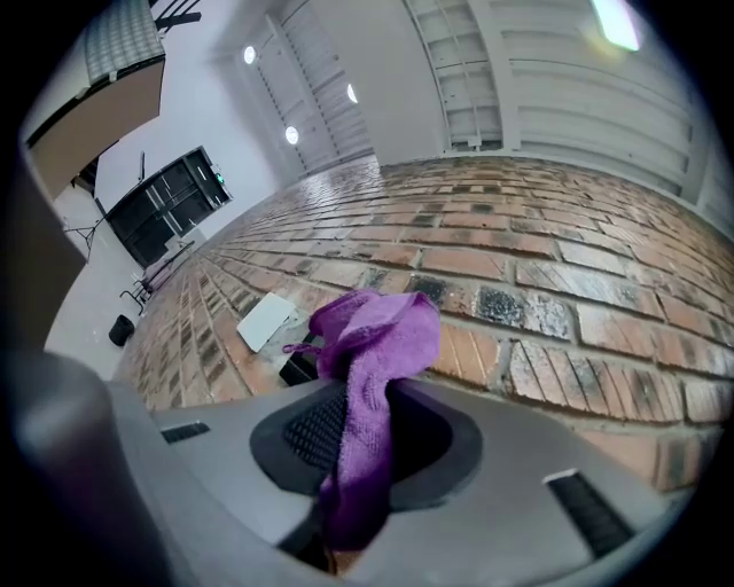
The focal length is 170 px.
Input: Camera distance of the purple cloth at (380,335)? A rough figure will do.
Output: 97 millimetres.
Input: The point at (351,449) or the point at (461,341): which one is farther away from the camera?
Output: The point at (461,341).
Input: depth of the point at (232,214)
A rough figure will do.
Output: 4135 millimetres.
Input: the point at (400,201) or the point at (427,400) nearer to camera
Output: The point at (427,400).
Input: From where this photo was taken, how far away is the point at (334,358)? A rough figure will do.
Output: 97 millimetres.
